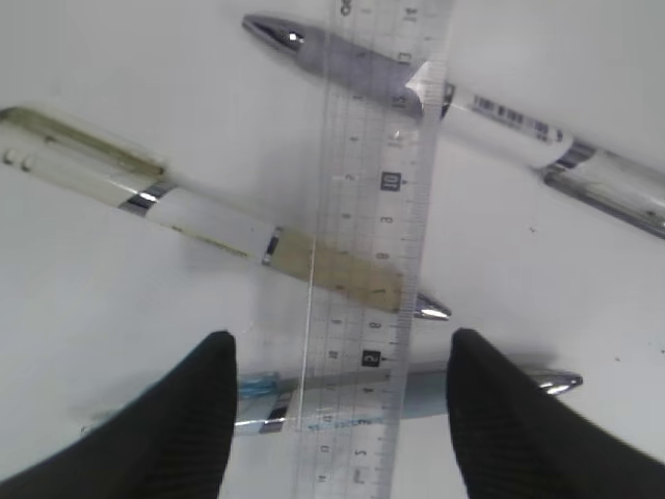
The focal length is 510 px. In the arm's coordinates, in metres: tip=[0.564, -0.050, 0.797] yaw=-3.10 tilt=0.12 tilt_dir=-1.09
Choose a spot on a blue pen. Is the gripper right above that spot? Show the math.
Blue pen: at (343, 399)
Spot straight below the gripper: (345, 327)
Offset right in the picture ≈ 0.000 m
Offset up in the picture ≈ -0.021 m
Picture right, in the arm's axes = (cos(yaw), sin(yaw)) = (cos(-3.10), sin(-3.10)) = (-0.999, -0.042)
Picture up, in the arm's axes = (-sin(yaw), cos(yaw)) = (0.042, -0.999)
Move = offset right × picture right + offset up × picture up = 0.000 × (-0.999, -0.042) + (-0.021) × (0.042, -0.999) = (-0.001, 0.021) m
New position = tip + move = (0.564, -0.050) + (-0.001, 0.021) = (0.563, -0.029) m
Length of the move = √((-0.001)² + 0.021²) = 0.021 m
Lined up (within 0.02 m)? 0.021 ≥ 0.02, so no
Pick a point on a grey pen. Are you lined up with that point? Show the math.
Grey pen: at (358, 68)
Spot straight below the gripper: (345, 327)
Offset right in the picture ≈ 0.003 m
Offset up in the picture ≈ 0.069 m
Picture right, in the arm's axes = (cos(yaw), sin(yaw)) = (cos(-3.10), sin(-3.10)) = (-0.999, -0.042)
Picture up, in the arm's axes = (-sin(yaw), cos(yaw)) = (0.042, -0.999)
Move = offset right × picture right + offset up × picture up = 0.003 × (-0.999, -0.042) + 0.069 × (0.042, -0.999) = (0.000, -0.069) m
New position = tip + move = (0.564, -0.050) + (0.000, -0.069) = (0.564, -0.119) m
Length of the move = √(0.000² + (-0.069)²) = 0.069 m
Lined up (within 0.02 m)? 0.069 ≥ 0.02, so no
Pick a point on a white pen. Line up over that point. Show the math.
White pen: at (223, 230)
Spot straight below the gripper: (345, 327)
Offset right in the picture ≈ -0.032 m
Offset up in the picture ≈ 0.028 m
Picture right, in the arm's axes = (cos(yaw), sin(yaw)) = (cos(-3.10), sin(-3.10)) = (-0.999, -0.042)
Picture up, in the arm's axes = (-sin(yaw), cos(yaw)) = (0.042, -0.999)
Move = offset right × picture right + offset up × picture up = -0.032 × (-0.999, -0.042) + 0.028 × (0.042, -0.999) = (0.033, -0.027) m
New position = tip + move = (0.564, -0.050) + (0.033, -0.027) = (0.597, -0.077) m
Length of the move = √(0.033² + (-0.027)²) = 0.043 m
Lined up already (within 0.02 m)? 0.043 ≥ 0.02, so no
